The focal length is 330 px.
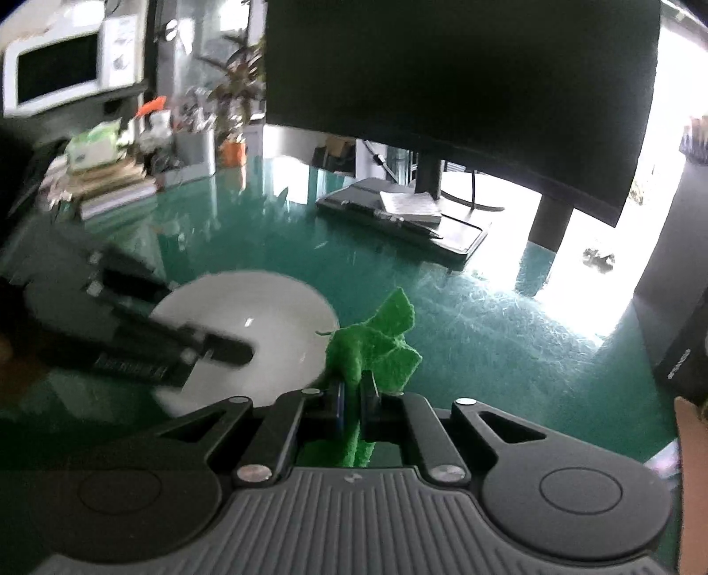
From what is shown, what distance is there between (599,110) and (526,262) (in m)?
0.218

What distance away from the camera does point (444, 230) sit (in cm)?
39.4

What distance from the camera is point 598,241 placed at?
563 millimetres

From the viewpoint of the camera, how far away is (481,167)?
0.326 meters

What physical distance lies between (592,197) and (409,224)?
21.6 centimetres

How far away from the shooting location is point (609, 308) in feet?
1.044

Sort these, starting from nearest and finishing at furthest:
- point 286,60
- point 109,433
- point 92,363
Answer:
1. point 92,363
2. point 109,433
3. point 286,60

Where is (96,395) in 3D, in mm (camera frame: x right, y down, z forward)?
(-176, 65, 170)

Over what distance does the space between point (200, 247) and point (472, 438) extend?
1.130 ft

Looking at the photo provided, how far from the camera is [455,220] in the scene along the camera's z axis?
0.424m

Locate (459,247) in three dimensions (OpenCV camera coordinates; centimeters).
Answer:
(12.4, -6.3, 36.1)

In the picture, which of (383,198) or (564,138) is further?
(383,198)

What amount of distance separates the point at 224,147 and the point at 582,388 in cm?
69.5

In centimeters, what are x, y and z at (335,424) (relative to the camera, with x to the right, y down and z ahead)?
(-0.4, 3.4, 8.8)

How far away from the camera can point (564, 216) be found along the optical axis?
1.642 feet

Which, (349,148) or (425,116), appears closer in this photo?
(425,116)

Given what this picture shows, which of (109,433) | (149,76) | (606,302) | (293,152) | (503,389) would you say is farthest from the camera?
(293,152)

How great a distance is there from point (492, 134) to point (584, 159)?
0.104 m

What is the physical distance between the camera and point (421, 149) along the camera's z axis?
0.359 metres

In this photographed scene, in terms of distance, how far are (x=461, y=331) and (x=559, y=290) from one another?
17.8cm

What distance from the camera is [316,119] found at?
417mm

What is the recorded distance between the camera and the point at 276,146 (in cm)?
154.7

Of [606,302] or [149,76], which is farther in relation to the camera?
[149,76]
